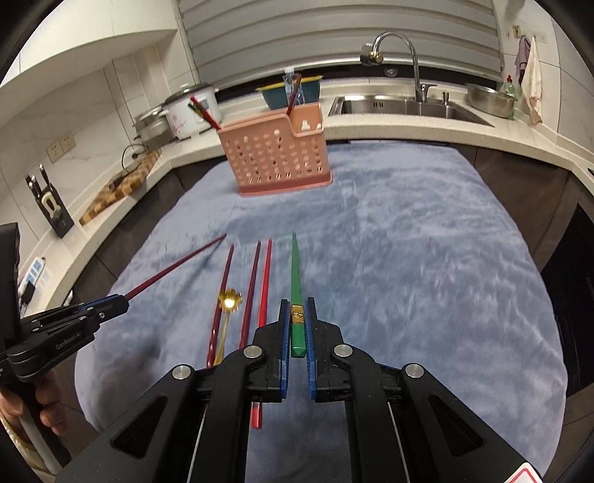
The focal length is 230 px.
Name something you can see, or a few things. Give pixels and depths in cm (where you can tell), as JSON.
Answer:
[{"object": "white counter", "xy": [408, 130], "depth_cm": 49.3}, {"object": "knife block", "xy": [50, 208]}, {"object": "blue tub", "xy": [273, 98], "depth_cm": 74.9}, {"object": "basket", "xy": [274, 158], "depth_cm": 37.9}, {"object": "steel bowl", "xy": [490, 100]}, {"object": "green chopstick", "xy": [296, 267]}]

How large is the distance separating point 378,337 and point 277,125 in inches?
13.11

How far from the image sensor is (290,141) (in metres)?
0.35

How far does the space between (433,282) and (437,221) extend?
10.4 cm

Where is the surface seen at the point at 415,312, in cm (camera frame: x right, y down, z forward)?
(11.7, 6.3, 20.2)

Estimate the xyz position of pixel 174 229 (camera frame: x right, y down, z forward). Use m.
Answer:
(-0.252, -0.041, 0.420)

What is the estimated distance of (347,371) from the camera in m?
0.07

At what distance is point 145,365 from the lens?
214 millimetres

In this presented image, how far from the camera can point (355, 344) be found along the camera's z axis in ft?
0.65

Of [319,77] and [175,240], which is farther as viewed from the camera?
[319,77]

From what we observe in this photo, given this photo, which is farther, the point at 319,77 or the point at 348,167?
the point at 319,77

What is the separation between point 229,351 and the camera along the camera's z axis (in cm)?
21.7

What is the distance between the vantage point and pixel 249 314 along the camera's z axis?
9.67 inches

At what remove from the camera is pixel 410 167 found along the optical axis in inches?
15.51

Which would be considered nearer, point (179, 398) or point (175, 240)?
point (179, 398)

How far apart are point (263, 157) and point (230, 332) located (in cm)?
29.6

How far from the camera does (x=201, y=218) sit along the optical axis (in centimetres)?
42.3

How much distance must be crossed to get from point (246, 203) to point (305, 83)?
0.60 metres
